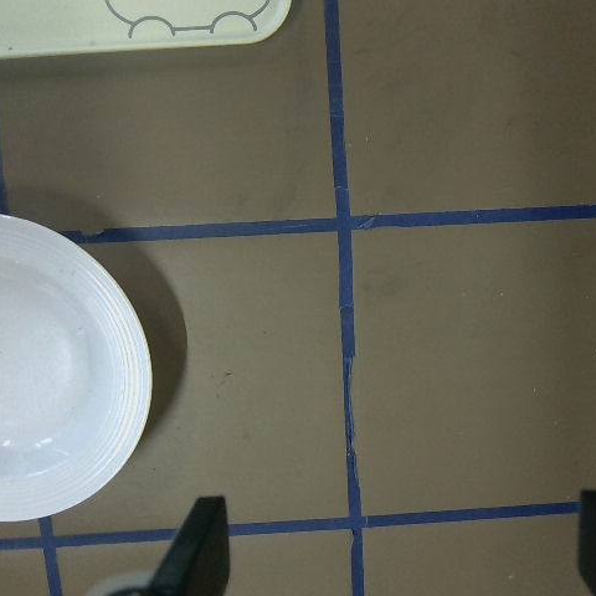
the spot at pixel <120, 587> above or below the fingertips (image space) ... below
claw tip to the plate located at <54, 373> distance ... 35.8 cm
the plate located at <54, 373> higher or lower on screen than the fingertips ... higher
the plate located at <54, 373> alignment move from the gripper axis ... left 23.8 cm and down 2.8 cm
